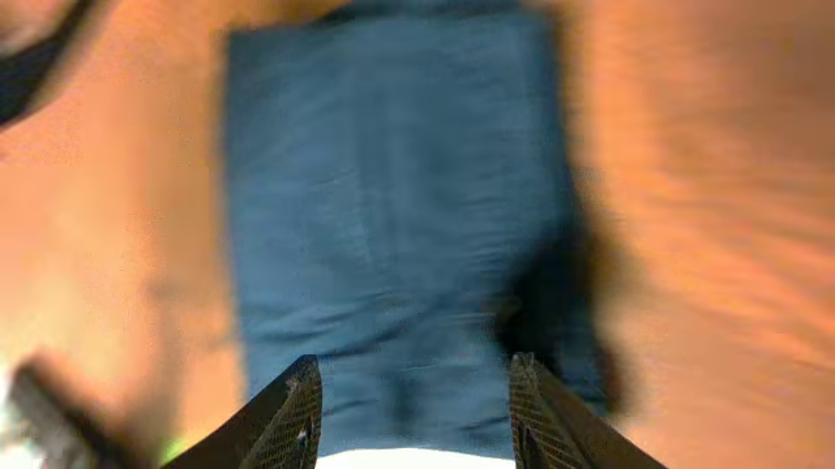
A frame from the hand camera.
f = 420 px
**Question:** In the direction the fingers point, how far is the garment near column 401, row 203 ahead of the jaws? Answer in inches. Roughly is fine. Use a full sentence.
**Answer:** Ignoring sideways offset, the garment near column 401, row 203 is ahead of the fingertips along the gripper's pointing direction by 8 in.

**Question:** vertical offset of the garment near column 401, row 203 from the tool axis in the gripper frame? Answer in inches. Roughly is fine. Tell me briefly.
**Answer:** It's 1 in down.

